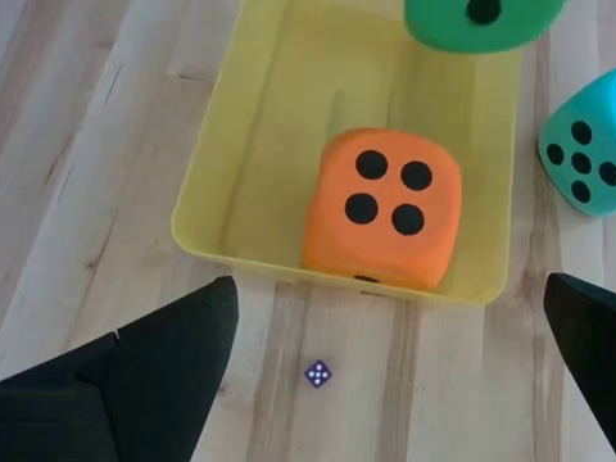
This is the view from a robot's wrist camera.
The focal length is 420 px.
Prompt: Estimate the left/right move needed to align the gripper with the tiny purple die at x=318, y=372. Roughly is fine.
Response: My estimate is 4 centimetres left.

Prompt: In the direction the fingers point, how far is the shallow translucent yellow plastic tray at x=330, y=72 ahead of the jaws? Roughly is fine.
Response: Roughly 26 centimetres ahead of the tips.

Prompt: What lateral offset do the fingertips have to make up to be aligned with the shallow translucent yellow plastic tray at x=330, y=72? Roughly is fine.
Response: About 3 centimetres left, I think.

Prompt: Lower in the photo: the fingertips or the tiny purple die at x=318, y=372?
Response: In the photo, the tiny purple die at x=318, y=372 appears lower than the fingertips.

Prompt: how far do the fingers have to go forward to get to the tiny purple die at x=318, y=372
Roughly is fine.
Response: I'd say 12 centimetres.

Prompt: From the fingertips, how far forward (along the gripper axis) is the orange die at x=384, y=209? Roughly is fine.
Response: About 11 centimetres.

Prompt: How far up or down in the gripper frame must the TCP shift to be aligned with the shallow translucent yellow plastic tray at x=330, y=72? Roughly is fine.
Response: Should be 6 centimetres up.

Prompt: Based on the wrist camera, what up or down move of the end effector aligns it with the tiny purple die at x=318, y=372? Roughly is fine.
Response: Nudge it 12 centimetres down.

